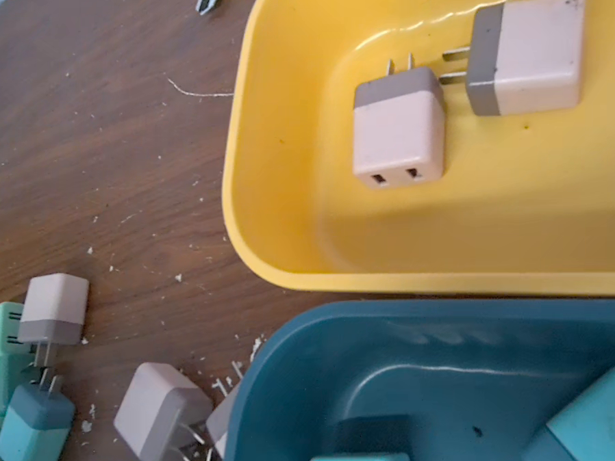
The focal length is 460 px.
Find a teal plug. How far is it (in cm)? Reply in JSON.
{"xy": [37, 425], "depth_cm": 31.2}
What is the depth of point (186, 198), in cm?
33.4
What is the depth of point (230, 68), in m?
0.35
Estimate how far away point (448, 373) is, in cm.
20.8
